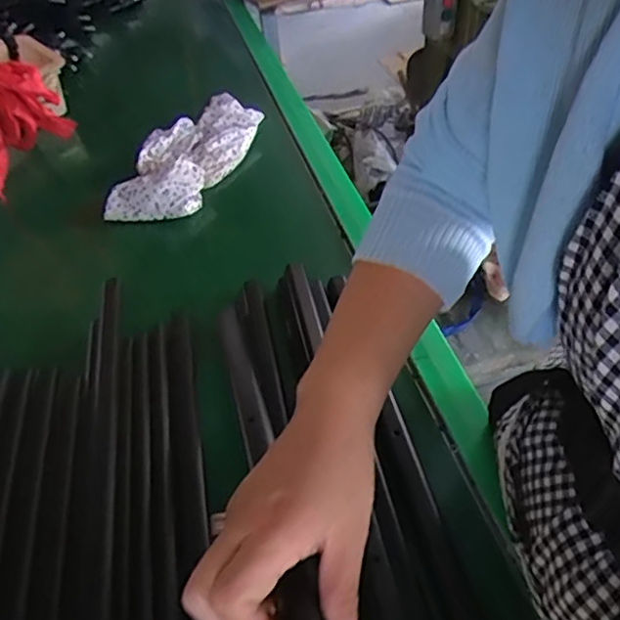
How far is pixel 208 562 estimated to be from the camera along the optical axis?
0.286m

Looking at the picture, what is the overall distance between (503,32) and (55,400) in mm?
464

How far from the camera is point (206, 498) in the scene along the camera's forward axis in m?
0.479

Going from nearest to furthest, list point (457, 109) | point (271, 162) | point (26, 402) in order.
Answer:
point (457, 109) → point (26, 402) → point (271, 162)

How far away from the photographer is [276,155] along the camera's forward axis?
3.848ft

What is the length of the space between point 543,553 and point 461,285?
17.3 cm

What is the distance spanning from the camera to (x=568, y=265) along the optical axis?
276mm

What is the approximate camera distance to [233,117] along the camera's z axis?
83.4cm

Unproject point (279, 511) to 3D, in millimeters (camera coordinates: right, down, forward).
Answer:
(-15, 100, 288)

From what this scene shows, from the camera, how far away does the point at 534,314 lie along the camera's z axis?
33.2cm

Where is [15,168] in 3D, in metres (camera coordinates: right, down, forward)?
(-0.445, -0.213, 0.876)

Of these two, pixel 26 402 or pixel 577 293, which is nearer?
pixel 577 293

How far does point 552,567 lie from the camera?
1.108 feet

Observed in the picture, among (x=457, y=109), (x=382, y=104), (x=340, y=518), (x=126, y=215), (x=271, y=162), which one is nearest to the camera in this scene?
(x=340, y=518)

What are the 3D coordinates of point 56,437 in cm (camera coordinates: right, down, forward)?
(-21.8, 11.0, 49.9)

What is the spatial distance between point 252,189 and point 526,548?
868mm

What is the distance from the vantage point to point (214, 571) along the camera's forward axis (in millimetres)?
281

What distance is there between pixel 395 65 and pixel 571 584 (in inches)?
104.94

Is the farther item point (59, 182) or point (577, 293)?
point (59, 182)

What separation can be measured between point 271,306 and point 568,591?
38.2 centimetres

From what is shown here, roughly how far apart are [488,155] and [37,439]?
16.64 inches

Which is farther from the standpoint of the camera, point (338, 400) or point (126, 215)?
point (126, 215)

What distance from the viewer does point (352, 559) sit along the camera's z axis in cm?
29.9
